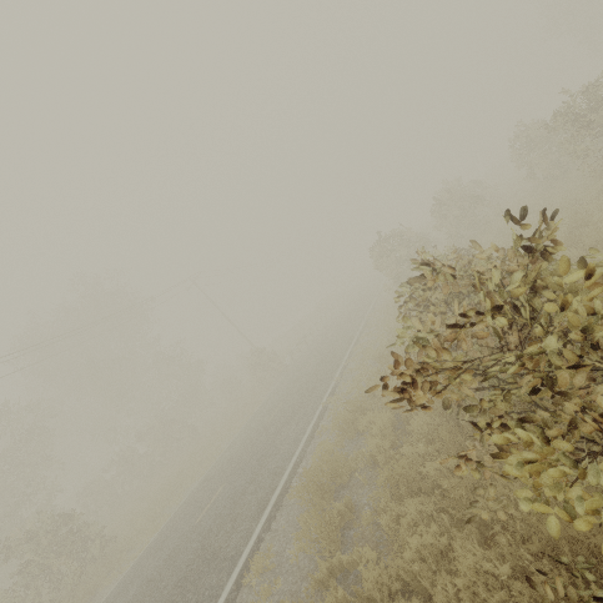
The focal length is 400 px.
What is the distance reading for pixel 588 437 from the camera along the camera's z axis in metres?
3.57

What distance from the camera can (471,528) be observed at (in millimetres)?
5145

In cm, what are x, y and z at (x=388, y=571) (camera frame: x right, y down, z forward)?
(105, 326, 508)

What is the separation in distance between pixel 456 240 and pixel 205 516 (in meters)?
18.5

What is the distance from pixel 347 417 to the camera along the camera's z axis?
10.3m

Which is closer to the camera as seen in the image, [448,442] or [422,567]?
[422,567]

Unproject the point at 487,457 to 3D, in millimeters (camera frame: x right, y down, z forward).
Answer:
(1842, 1538, 4135)

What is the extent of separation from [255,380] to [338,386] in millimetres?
15558

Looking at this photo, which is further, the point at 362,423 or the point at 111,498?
the point at 111,498

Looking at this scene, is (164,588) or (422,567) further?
(164,588)

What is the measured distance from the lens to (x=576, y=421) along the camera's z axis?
2773mm

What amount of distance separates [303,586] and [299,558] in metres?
0.78

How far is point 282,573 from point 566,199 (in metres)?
14.9

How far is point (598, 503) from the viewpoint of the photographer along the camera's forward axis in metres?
2.49

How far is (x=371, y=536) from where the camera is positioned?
21.5 feet

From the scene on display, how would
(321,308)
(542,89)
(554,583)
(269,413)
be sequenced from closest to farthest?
1. (554,583)
2. (269,413)
3. (321,308)
4. (542,89)

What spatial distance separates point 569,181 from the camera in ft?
55.6

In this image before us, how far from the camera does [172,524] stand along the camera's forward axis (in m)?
14.1

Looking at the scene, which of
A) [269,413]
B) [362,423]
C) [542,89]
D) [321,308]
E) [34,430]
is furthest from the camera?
[542,89]

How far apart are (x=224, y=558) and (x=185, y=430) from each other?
2148cm

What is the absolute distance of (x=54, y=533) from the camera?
1662 cm

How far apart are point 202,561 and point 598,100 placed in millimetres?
18007
